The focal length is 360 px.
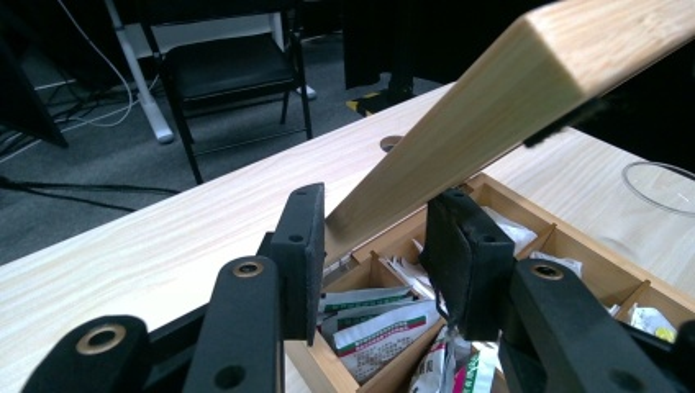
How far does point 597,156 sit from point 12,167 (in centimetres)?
194.7

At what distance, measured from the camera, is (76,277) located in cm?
33.2

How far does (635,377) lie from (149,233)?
0.412 meters

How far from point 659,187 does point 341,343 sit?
317mm

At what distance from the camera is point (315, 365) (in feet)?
0.693

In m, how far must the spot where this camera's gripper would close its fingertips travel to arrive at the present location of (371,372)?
0.147

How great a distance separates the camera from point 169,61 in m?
1.205

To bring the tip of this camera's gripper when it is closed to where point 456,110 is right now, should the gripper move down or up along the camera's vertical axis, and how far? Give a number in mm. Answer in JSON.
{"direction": "up", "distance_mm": 22}

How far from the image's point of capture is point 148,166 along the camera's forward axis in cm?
145.4

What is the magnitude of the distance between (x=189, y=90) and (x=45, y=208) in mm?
728

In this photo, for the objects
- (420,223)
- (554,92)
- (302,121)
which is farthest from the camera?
(302,121)

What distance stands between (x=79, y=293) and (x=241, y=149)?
4.208 feet

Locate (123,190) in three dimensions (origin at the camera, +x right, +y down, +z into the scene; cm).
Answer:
(-85.0, -2.2, 134.2)

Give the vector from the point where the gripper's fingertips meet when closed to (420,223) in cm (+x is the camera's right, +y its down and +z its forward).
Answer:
(4.9, 1.4, 17.3)

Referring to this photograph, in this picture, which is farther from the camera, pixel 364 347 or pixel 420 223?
pixel 420 223

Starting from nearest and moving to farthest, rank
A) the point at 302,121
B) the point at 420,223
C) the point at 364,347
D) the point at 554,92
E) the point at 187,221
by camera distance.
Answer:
the point at 554,92 < the point at 364,347 < the point at 420,223 < the point at 187,221 < the point at 302,121

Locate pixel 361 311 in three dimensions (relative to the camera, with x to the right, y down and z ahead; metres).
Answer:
(0.009, 0.073, 0.226)

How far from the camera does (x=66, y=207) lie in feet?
4.174

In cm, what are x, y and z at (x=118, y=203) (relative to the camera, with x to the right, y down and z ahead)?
(-83.6, 2.7, 129.2)

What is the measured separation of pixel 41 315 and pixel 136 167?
1.310 metres

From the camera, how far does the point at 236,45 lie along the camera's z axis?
4.275 ft

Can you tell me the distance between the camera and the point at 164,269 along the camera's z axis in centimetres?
34.1

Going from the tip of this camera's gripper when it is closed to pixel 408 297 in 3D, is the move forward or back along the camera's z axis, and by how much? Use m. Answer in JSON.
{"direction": "forward", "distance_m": 0.121}

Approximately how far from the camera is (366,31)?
4.732 ft

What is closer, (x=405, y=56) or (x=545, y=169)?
(x=545, y=169)

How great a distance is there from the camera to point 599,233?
0.384 metres

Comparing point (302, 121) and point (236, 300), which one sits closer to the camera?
point (236, 300)
